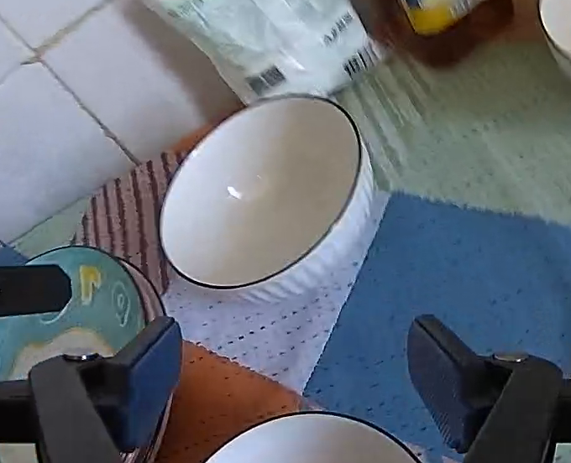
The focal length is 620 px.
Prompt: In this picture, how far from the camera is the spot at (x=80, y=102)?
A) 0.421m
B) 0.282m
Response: A)

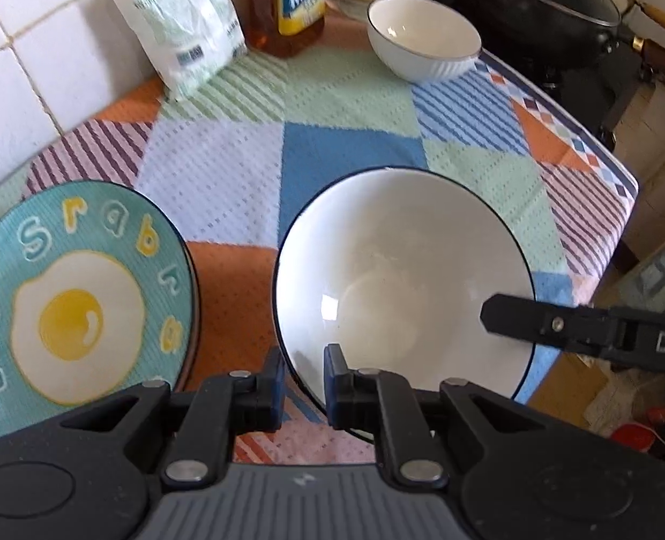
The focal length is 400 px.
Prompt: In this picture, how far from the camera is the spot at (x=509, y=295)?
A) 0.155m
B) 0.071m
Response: A)

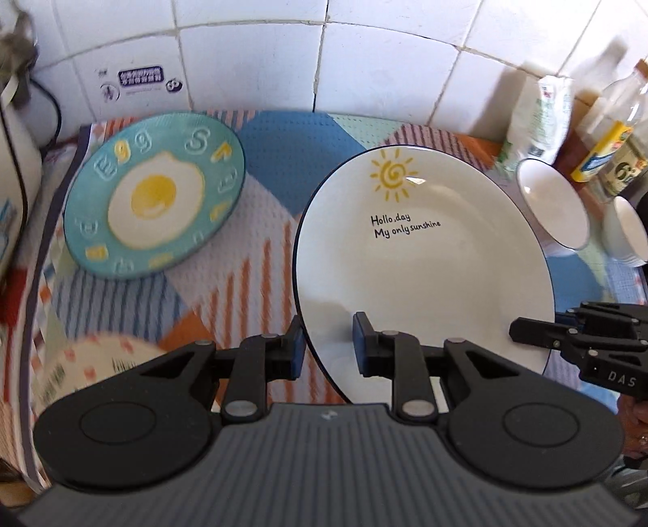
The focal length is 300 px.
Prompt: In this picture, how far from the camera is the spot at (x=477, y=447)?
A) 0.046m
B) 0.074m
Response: A)

